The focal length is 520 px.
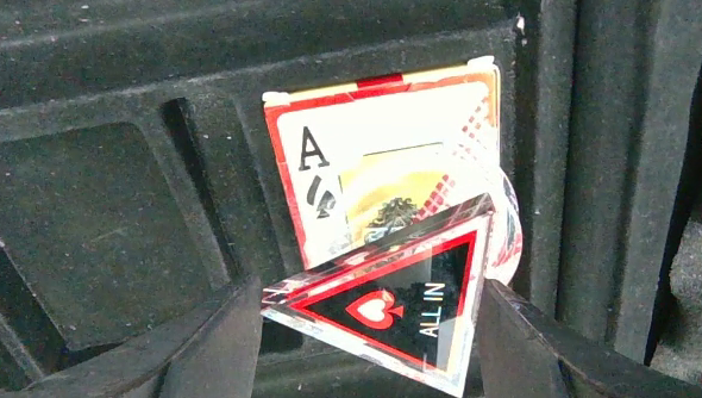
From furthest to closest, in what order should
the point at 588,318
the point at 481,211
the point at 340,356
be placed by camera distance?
1. the point at 340,356
2. the point at 588,318
3. the point at 481,211

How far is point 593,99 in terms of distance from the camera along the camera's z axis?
0.123m

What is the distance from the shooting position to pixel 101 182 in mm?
172

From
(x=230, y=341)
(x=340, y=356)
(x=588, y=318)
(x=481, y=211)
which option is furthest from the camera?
(x=340, y=356)

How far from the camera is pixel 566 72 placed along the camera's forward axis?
12.8 centimetres

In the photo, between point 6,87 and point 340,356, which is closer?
point 6,87

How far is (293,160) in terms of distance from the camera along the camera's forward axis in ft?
0.493

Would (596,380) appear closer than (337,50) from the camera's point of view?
Yes

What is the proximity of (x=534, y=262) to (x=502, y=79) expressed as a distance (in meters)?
0.058

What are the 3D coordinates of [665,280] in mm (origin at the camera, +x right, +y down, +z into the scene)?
(96, 25, 151)

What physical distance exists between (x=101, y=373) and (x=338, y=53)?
9.9 cm

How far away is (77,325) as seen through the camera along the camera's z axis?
0.657ft

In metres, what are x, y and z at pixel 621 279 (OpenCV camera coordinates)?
(0.073, 0.022, 0.135)

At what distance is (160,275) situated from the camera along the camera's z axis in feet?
0.629

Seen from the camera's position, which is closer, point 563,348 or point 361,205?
point 563,348

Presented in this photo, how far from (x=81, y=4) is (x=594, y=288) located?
16.4cm

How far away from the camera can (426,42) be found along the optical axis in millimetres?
140

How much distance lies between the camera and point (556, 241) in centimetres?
15.3

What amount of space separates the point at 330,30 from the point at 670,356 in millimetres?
148

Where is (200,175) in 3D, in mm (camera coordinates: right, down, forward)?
(-48, -7, 169)

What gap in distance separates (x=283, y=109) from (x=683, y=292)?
0.130 metres

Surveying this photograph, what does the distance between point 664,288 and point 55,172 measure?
0.195 m

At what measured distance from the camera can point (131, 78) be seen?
144 mm
